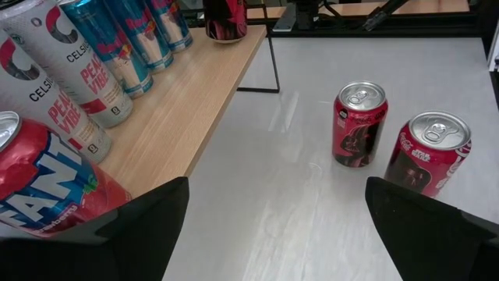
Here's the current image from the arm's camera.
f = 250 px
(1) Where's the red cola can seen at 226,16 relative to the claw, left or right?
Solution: Left.
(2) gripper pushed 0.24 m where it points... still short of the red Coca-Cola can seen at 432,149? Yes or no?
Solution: No.
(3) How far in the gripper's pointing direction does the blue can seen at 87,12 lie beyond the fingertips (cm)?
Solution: 20.9 cm.
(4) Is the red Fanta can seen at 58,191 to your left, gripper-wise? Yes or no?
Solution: Yes.
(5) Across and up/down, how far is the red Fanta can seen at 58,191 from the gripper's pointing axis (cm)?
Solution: Left by 13.4 cm / down by 2.8 cm.
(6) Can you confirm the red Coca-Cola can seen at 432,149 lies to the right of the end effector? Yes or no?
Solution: Yes.
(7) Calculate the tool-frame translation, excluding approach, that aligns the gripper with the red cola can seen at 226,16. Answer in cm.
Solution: Left by 4.7 cm / up by 10.2 cm.
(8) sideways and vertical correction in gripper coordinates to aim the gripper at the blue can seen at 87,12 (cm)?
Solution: Left by 19.1 cm / up by 9.6 cm.
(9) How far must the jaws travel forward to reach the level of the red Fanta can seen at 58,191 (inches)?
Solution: 1.7 in.
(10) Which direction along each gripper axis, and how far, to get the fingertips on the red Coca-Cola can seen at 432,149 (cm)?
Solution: Right by 17.1 cm / down by 3.6 cm / forward by 13.8 cm.
